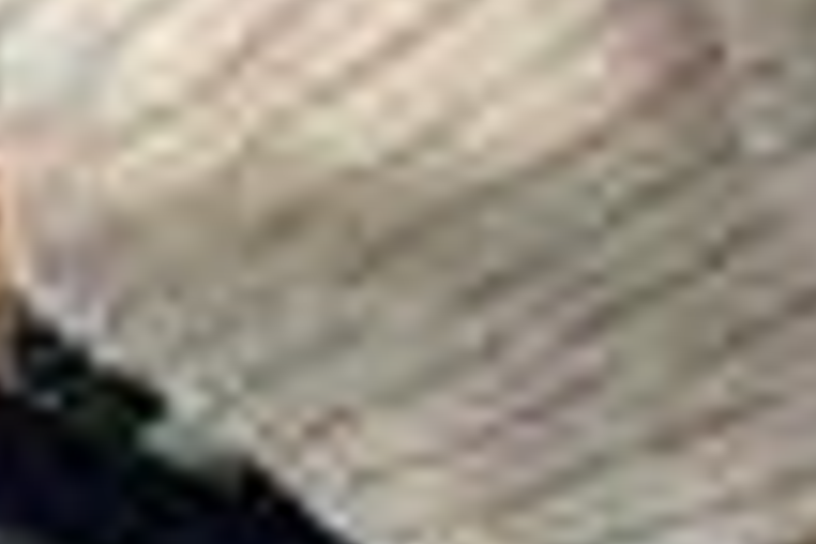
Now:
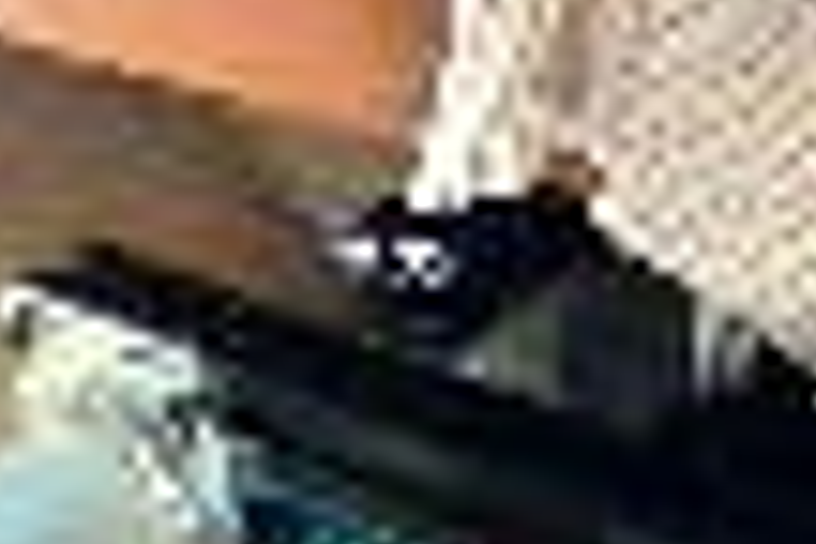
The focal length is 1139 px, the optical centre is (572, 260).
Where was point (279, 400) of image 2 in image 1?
out of view
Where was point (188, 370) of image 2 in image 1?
out of view
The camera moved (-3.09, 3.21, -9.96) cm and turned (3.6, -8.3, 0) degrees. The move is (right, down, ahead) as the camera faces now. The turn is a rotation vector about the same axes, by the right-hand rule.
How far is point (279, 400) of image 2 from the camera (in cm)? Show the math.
Match in image 1: out of view, so can't triangulate
Estimated depth ~ 39.8 cm
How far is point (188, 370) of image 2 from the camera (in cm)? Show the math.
Match in image 1: out of view, so can't triangulate
Estimated depth ~ 41.5 cm
